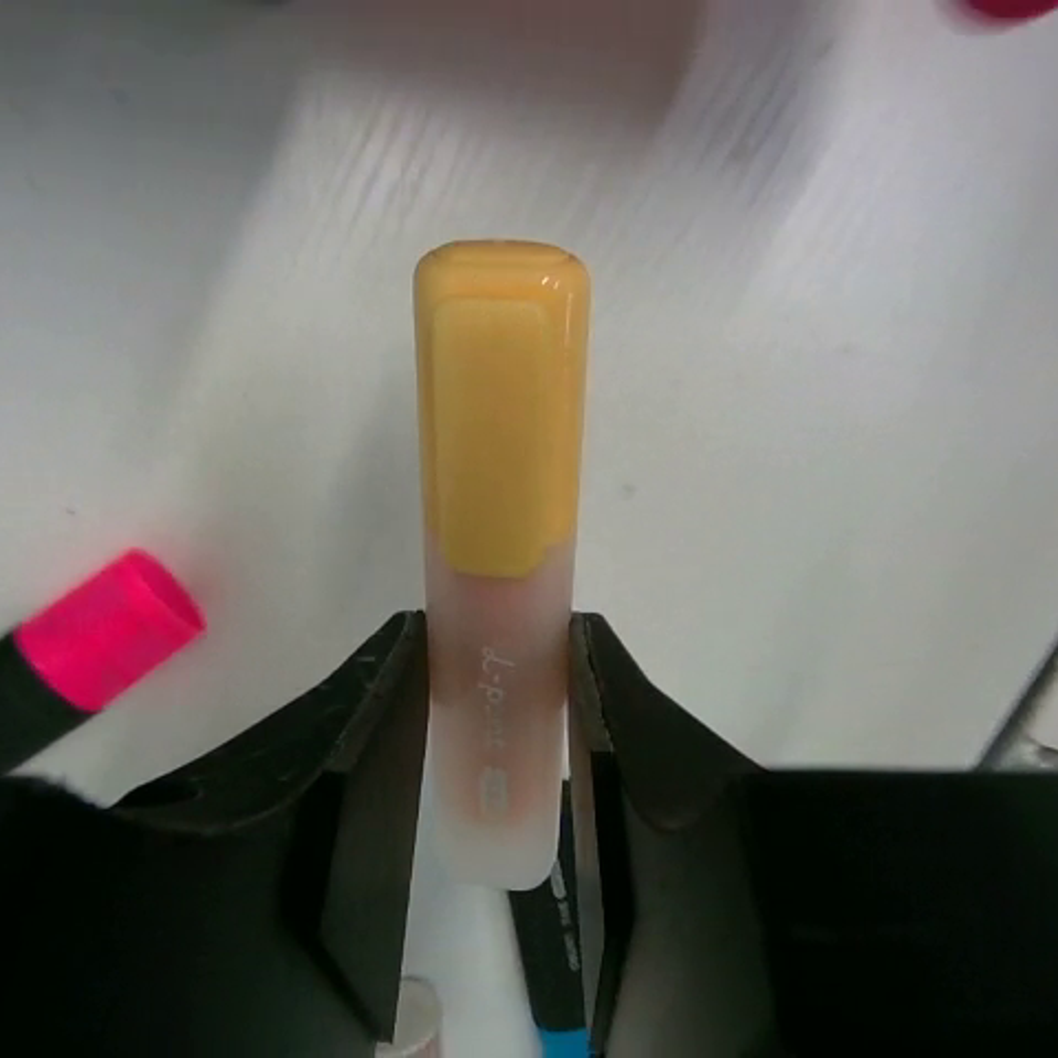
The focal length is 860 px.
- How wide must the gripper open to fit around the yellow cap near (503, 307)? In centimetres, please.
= 2
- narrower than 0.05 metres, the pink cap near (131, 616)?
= Yep
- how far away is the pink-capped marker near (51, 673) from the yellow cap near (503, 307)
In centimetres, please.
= 14
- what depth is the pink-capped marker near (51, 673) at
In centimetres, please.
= 19
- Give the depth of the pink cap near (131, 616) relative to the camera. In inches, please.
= 8
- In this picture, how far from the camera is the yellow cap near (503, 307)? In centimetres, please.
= 11
